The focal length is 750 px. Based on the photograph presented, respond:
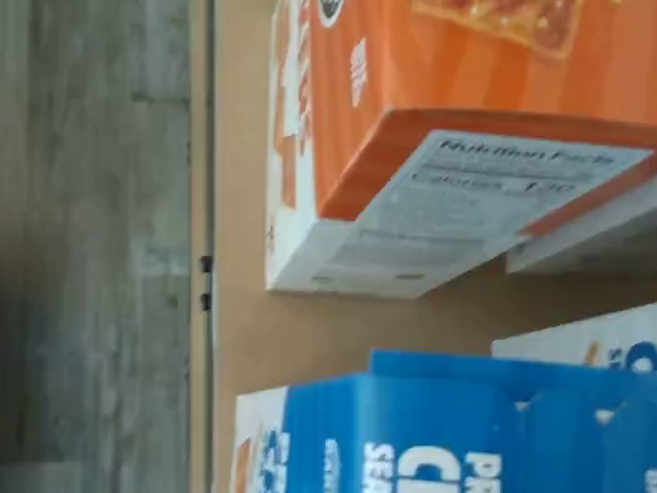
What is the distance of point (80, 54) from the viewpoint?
1101mm

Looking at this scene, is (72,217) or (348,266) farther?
(72,217)

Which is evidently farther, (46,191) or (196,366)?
(46,191)

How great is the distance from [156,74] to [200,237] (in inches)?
10.94

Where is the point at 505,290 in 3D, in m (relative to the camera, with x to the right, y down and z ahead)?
(0.085, 0.021, 0.362)

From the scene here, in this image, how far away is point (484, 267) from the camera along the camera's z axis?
14.25 inches

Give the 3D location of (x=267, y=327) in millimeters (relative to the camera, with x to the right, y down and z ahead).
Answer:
(-28, 37, 339)

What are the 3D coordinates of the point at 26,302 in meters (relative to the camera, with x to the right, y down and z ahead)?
(-0.404, 0.075, 1.006)

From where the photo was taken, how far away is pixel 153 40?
1.129 metres

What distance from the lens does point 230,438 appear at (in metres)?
0.325

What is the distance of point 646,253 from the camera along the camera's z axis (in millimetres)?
322

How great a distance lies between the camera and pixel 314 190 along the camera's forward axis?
0.724ft

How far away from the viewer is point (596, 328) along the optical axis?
26.9 cm

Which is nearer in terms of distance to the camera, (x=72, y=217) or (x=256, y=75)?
(x=256, y=75)

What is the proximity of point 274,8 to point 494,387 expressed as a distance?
290 mm

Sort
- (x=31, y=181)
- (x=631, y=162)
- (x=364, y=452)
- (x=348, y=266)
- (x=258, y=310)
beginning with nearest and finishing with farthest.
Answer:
1. (x=364, y=452)
2. (x=631, y=162)
3. (x=348, y=266)
4. (x=258, y=310)
5. (x=31, y=181)

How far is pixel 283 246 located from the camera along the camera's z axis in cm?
28.7

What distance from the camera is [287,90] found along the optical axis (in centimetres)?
28.0

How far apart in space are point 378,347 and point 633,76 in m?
0.213

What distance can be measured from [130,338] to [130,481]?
0.186 meters

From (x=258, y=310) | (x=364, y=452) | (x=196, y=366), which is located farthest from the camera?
(x=196, y=366)

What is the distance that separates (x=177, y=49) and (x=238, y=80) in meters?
0.818

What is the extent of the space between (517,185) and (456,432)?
79 millimetres
